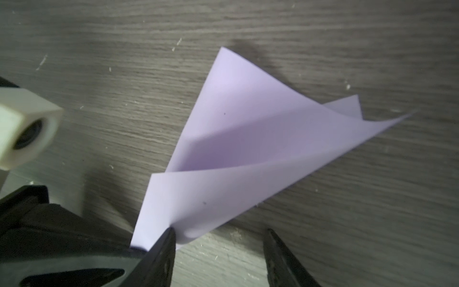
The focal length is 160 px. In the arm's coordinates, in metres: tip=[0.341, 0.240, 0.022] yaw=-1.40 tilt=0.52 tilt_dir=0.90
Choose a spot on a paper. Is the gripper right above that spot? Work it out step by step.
Paper: at (236, 120)
Spot straight below the gripper: (223, 227)
Error right in the image: about 0.009 m
Error up in the image: about 0.063 m
Image right, in the arm's axes = (cos(yaw), sin(yaw)) = (cos(-1.40), sin(-1.40)) = (0.170, -0.985)
Image up, in the arm's axes = (-sin(yaw), cos(yaw)) = (0.985, 0.170)
Move = error right * image right + error up * image up = 0.009 * (0.170, -0.985) + 0.063 * (0.985, 0.170) = (0.064, 0.002) m
Goal = tip + move = (0.341, 0.240) + (0.064, 0.002) = (0.405, 0.242) m
Distance to move = sqrt(0.064^2 + 0.002^2) = 0.064 m
Lined up (within 0.02 m)? 0.064 >= 0.02, so no
